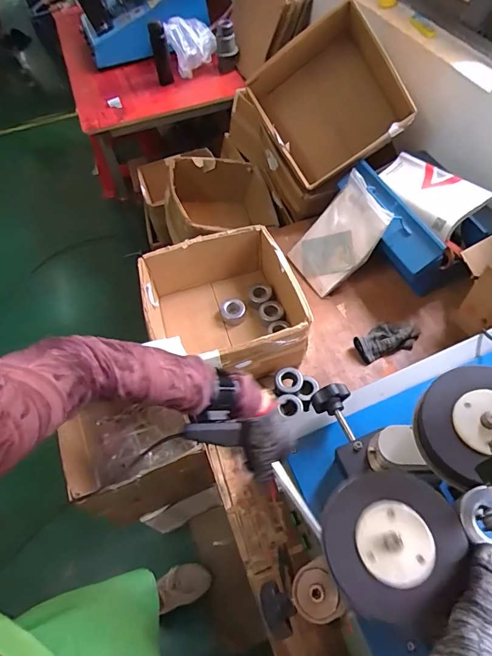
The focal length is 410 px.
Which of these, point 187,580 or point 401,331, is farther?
point 187,580

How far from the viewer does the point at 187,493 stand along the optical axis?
1.093 meters

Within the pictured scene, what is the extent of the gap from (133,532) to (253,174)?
1293 millimetres

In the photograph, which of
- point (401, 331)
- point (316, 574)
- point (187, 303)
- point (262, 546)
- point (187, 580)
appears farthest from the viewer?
point (187, 580)

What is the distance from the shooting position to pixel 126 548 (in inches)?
51.96

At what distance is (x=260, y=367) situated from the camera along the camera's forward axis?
902 mm

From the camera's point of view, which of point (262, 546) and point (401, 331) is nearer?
point (262, 546)

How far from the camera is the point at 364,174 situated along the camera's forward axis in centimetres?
108.8

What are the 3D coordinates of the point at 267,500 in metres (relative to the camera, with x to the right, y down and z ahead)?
(0.043, 0.341, 0.803)

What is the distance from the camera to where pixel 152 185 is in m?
1.622

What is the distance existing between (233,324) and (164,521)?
731mm

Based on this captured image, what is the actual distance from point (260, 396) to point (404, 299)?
0.696m

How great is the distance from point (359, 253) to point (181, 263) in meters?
0.446

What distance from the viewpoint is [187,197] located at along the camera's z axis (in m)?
1.486

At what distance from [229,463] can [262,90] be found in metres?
1.008

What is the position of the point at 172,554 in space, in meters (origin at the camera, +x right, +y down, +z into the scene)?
(-0.239, 0.738, 1.324)

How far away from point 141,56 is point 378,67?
1.109 metres

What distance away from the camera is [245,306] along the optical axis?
40.93 inches

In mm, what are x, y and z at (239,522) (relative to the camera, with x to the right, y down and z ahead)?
(-13, 381, 796)

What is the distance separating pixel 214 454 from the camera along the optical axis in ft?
2.816

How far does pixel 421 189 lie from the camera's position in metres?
1.004

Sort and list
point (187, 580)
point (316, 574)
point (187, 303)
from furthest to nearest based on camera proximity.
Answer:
point (187, 580)
point (187, 303)
point (316, 574)

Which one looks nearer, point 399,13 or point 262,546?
point 262,546
